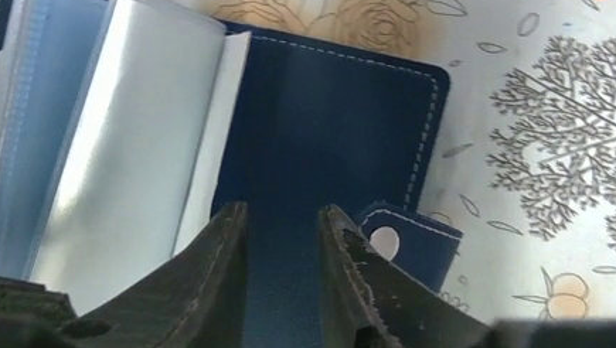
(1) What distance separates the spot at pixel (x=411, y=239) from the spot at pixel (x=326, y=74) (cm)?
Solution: 5.4 centimeters.
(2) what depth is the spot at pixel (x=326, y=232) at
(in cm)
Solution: 13.3 centimeters.
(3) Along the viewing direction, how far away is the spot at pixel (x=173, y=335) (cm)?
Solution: 7.3 centimeters.
